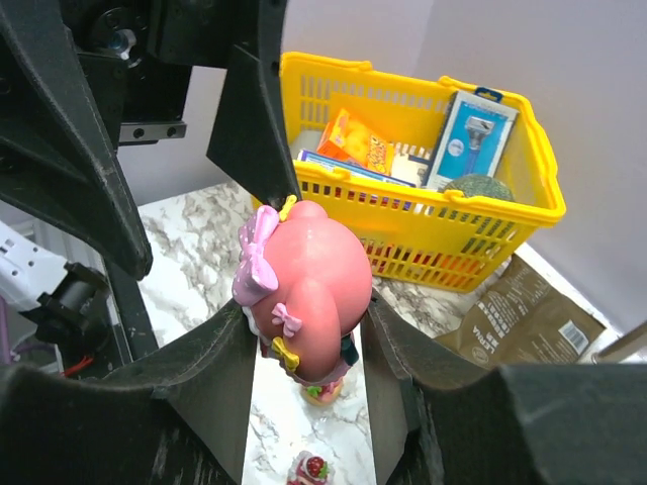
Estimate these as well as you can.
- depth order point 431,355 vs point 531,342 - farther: point 531,342
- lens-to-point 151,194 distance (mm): 782
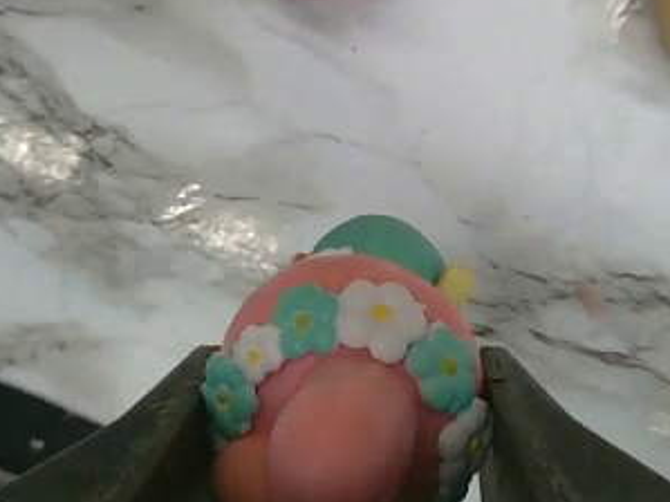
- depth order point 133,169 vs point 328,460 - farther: point 133,169
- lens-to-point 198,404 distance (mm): 120
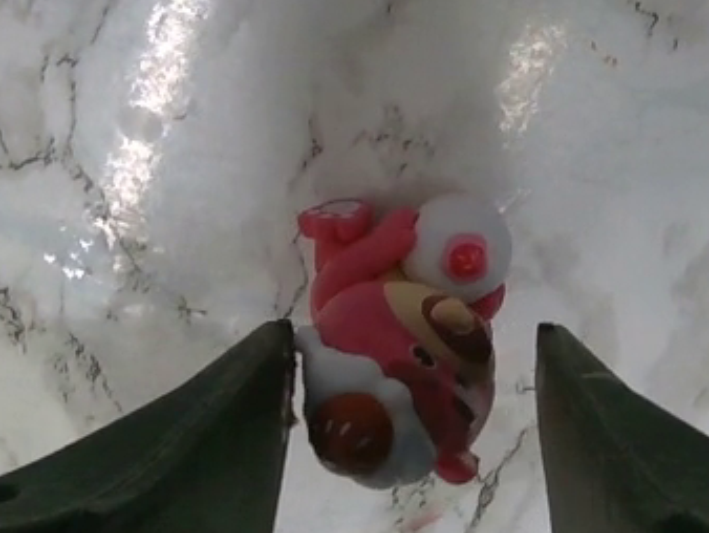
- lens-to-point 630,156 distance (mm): 172
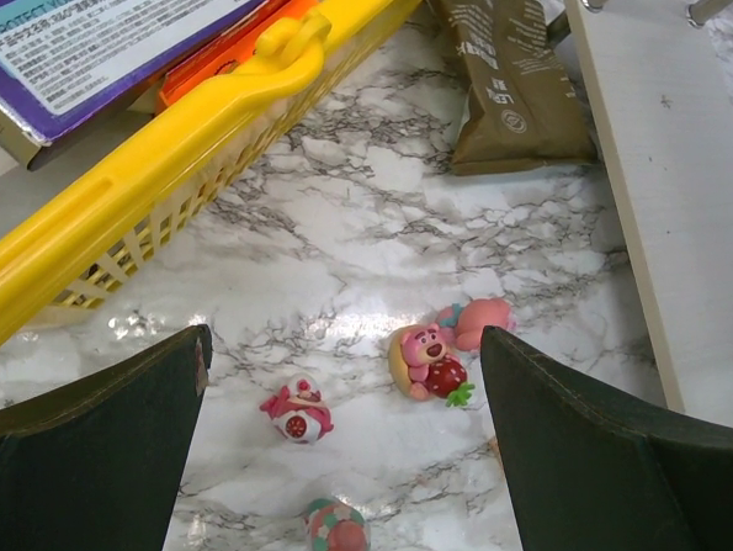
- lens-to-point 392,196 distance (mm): 434
